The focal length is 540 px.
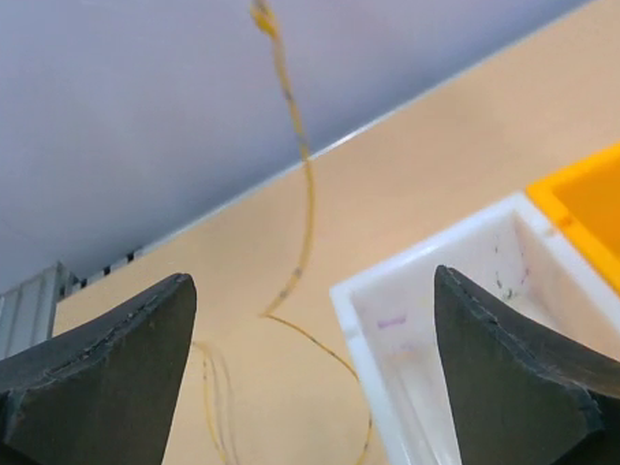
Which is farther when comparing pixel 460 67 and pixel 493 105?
pixel 460 67

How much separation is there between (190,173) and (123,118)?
0.281 feet

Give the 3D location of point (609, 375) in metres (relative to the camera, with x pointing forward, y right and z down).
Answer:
(0.075, 0.043, 0.020)

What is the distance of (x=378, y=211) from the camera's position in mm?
445

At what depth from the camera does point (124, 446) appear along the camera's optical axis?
102 millimetres

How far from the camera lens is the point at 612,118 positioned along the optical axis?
39.8 cm

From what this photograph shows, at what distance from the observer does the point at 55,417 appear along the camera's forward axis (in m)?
0.08

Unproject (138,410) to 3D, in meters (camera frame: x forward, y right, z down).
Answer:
(0.108, -0.034, 0.035)

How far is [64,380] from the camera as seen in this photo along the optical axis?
0.262 feet

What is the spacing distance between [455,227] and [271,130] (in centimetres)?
31.1

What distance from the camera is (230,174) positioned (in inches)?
22.60

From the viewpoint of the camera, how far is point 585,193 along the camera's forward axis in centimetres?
28.5

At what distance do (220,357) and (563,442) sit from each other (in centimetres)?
36.7

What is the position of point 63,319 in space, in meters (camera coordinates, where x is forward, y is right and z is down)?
(0.537, -0.240, 0.084)

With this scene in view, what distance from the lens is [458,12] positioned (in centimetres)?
53.9

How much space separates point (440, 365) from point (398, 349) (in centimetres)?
2.7

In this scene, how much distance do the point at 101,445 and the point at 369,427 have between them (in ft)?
0.83

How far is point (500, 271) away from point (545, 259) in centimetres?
4.2

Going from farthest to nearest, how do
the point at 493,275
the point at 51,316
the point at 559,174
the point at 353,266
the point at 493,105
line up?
the point at 51,316 > the point at 493,105 > the point at 353,266 > the point at 493,275 > the point at 559,174

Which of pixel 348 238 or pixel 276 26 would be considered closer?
pixel 348 238

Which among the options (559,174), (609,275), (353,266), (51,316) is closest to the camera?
(609,275)

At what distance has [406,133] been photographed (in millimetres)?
500
